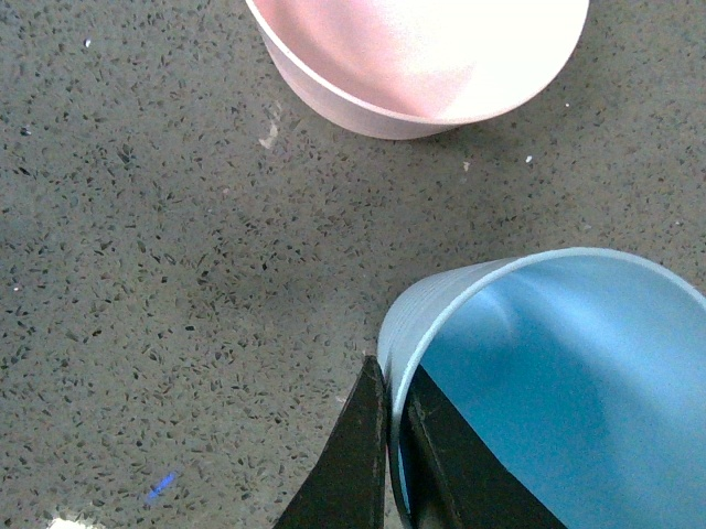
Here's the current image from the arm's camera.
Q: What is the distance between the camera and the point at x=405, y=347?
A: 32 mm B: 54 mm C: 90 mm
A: C: 90 mm
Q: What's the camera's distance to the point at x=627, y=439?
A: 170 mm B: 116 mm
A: B: 116 mm
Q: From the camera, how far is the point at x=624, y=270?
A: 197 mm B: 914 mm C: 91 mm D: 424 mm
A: C: 91 mm
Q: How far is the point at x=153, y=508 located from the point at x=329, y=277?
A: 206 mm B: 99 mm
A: B: 99 mm
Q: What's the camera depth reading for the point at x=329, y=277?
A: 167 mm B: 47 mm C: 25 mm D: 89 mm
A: A: 167 mm
